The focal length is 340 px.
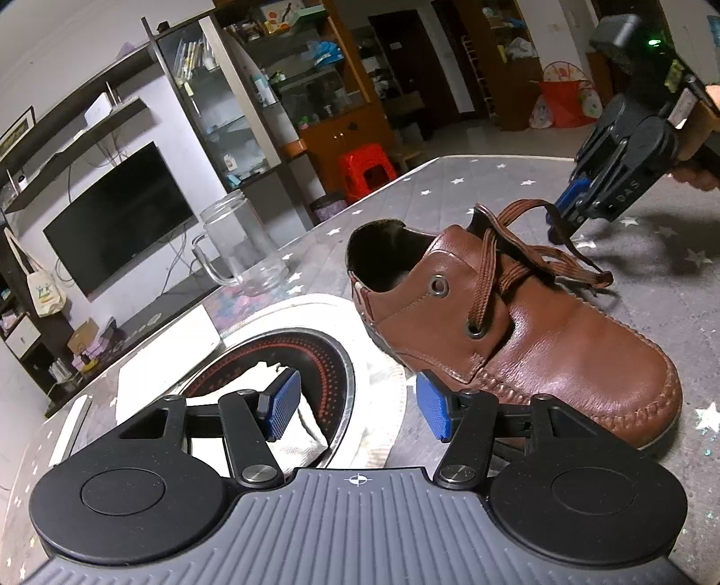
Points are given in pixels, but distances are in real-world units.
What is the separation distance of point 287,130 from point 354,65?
82.9cm

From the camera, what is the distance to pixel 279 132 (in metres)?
2.09

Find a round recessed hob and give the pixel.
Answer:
(315,360)

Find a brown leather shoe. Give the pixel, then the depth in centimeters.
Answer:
(540, 342), 14.5 centimeters

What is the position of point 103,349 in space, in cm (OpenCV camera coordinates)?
(-173.6, 37.3, 178.8)

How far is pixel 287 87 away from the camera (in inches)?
85.76

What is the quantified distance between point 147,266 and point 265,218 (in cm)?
94.4

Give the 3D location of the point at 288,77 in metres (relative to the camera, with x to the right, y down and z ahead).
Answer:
(-0.531, -1.663, 2.142)

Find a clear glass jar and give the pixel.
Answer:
[243, 243]

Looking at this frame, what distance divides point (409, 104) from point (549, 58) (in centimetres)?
210.6

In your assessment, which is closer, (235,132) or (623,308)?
(623,308)

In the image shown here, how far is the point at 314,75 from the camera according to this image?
2.23 meters

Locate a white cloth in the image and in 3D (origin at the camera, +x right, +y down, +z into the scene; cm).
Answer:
[297, 432], at (-4.1, 9.4, 21.5)

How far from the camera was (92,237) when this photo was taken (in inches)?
69.97

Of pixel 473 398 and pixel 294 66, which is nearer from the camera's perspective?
pixel 473 398

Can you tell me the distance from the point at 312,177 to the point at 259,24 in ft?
4.49

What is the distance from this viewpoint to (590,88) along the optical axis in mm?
2501

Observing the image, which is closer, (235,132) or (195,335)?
(195,335)

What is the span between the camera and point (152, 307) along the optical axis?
6.831ft

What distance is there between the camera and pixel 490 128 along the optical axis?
12.117 feet

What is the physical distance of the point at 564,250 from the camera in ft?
0.90

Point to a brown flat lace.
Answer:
(486, 276)
